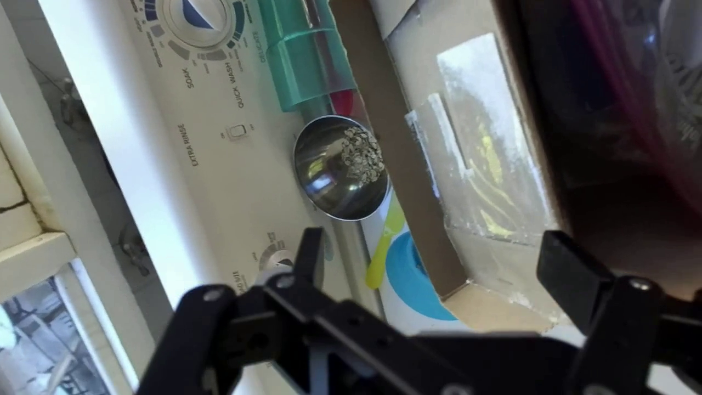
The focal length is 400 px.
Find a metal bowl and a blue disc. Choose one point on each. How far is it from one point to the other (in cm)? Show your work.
Metal bowl: at (349, 201), depth ≈ 46.2 cm
Blue disc: at (408, 277), depth ≈ 48.1 cm
Offset in the image plane ≈ 11.6 cm
Depth offset = 48.1 - 46.2 = 1.9 cm
Straight-line distance = √(offset in the image plane² + depth offset²) = √(11.6² + 1.9²) = 11.8 cm
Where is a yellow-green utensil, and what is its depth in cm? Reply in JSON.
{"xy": [393, 220], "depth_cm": 49.8}
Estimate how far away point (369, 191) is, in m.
0.46
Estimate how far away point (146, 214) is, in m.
0.43
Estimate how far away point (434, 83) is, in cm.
24.2
